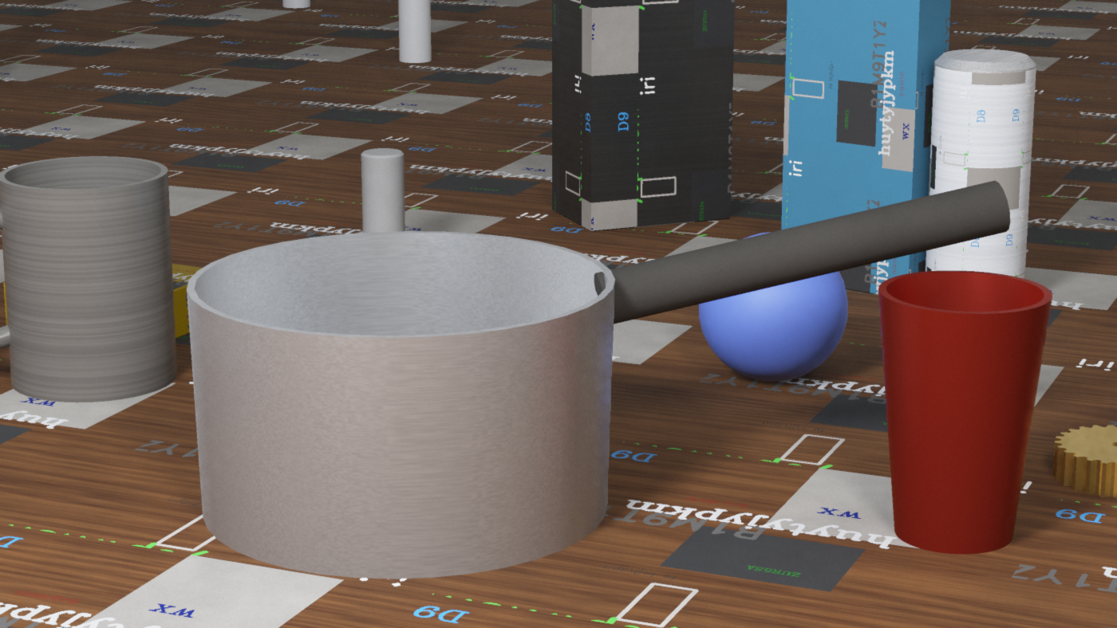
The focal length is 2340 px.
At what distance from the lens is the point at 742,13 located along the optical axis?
236.0cm

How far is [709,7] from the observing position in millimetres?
1422

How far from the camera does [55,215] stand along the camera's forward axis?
3.511ft

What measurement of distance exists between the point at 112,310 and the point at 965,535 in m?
0.42

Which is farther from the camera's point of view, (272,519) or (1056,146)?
(1056,146)

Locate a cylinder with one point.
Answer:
(383, 190)

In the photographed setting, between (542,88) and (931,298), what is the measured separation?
102.9cm

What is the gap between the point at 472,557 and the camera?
0.88 metres

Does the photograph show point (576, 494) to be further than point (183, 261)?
No

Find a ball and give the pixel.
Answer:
(778, 327)

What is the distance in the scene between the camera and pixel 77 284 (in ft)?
3.54

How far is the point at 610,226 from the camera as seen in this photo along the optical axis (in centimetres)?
143.3

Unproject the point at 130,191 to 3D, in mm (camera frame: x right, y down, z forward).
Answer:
(-197, -56, 1078)

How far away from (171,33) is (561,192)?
866 millimetres

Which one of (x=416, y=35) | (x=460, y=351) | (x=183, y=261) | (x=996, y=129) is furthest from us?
(x=416, y=35)

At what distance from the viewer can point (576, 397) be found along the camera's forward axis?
2.946 feet

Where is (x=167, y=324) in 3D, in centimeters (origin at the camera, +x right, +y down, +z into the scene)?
(-18.6, 0.5, 111.5)

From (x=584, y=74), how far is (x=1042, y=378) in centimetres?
39.8

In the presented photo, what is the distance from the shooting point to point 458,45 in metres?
2.16
